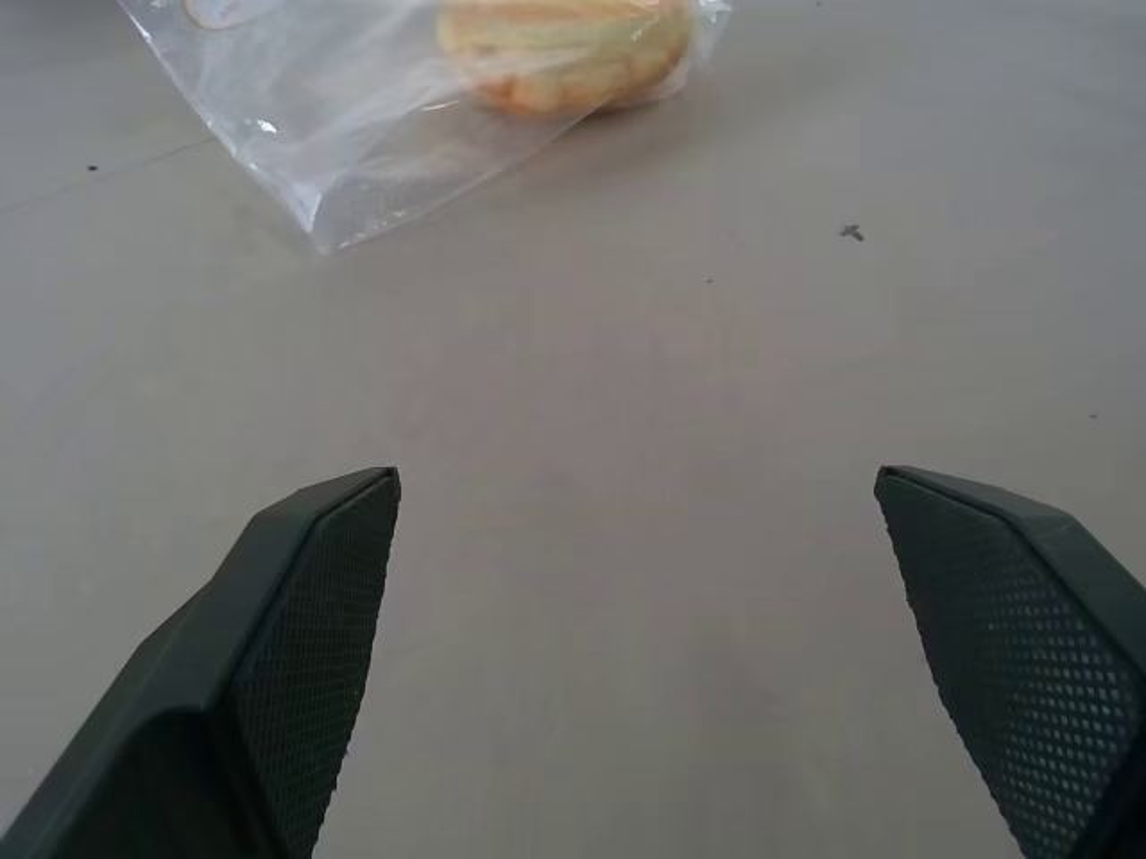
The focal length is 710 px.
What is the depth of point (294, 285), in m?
0.212
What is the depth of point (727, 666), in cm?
12.6
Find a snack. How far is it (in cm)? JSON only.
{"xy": [534, 58], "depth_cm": 24.0}
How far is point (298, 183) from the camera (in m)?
0.233
